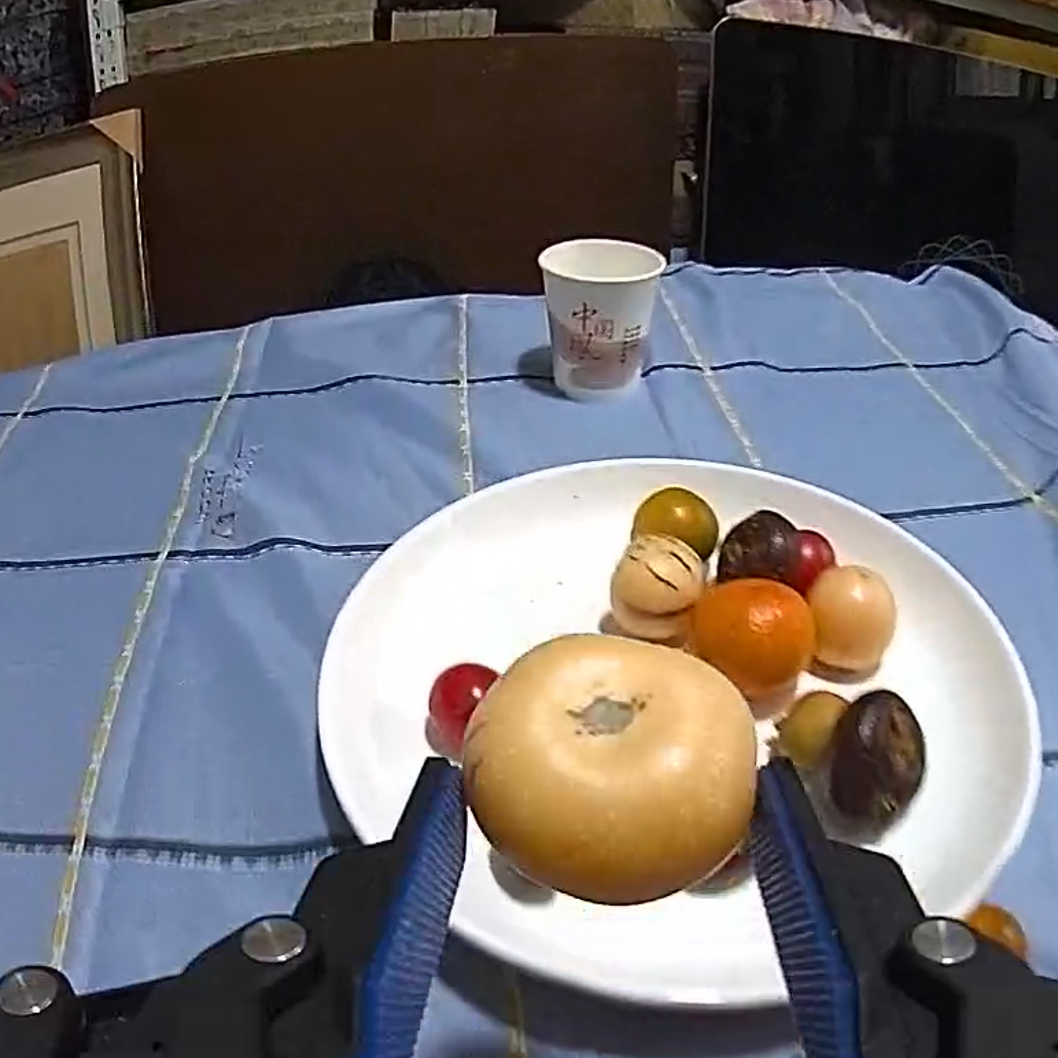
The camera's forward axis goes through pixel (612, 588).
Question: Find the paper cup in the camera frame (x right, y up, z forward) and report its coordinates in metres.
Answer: (-0.004, 0.158, 0.444)

